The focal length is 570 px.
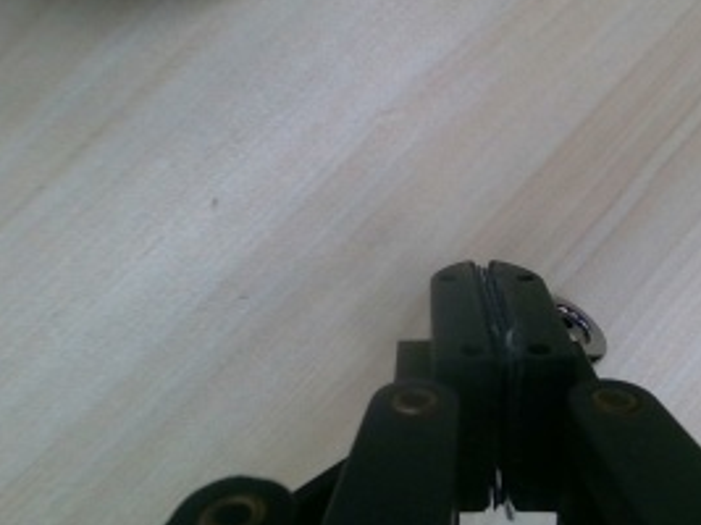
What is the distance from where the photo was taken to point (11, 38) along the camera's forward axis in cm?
14.5

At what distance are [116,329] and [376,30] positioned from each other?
100mm

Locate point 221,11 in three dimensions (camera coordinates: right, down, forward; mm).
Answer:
(-31, -63, 149)

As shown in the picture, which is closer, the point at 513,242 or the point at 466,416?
the point at 466,416

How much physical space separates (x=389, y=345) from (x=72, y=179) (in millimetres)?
86

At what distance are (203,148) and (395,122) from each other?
49mm

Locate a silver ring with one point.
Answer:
[578,321]

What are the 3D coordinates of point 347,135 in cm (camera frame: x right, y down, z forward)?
(0.0, -3.3, 15.0)

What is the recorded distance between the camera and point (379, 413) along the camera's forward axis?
7.0 cm

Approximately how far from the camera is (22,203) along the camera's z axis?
145 millimetres

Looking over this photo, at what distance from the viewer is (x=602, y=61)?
0.509 ft

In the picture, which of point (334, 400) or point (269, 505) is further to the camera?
point (334, 400)

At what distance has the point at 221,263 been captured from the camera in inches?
5.79

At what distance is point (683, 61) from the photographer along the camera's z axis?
157 millimetres

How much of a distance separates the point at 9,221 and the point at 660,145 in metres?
0.17

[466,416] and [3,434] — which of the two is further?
[3,434]

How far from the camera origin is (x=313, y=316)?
148 mm

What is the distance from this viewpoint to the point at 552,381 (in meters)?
0.08
